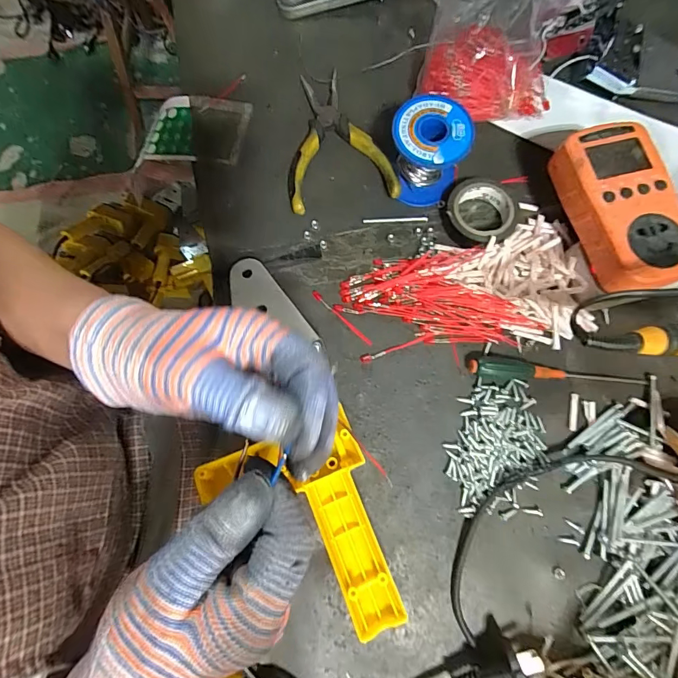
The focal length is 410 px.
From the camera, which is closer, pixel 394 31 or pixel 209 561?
pixel 209 561

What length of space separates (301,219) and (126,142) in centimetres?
117.0

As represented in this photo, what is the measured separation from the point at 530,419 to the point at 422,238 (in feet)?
0.57

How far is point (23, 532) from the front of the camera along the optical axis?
0.20 metres

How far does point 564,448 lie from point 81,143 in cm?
150.0

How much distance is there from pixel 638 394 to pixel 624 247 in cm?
12.4

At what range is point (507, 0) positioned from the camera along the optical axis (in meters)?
0.35

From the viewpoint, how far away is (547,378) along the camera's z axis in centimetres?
32.9

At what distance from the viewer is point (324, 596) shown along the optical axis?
0.30 metres

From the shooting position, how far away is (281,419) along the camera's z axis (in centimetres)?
17.7

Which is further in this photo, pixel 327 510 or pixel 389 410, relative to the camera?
pixel 389 410

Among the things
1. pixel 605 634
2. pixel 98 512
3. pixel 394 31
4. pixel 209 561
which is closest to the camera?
pixel 209 561

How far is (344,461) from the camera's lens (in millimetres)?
303

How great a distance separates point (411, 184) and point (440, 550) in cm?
30.4

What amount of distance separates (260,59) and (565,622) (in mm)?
553

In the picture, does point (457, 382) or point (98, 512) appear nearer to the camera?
point (98, 512)

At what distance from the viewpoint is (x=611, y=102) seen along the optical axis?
15.34 inches

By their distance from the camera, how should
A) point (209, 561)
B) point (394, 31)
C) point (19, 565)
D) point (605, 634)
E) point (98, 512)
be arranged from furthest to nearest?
point (394, 31) → point (605, 634) → point (98, 512) → point (19, 565) → point (209, 561)

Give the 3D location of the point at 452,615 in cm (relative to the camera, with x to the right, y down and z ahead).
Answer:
(8.1, 19.9, 29.3)

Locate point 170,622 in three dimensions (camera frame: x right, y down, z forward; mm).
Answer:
(-66, 112, 160)

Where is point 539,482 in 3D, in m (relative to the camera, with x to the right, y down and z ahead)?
(0.156, 0.112, 0.317)

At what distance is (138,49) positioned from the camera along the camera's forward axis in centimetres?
129.1

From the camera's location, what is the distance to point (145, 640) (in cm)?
15.9
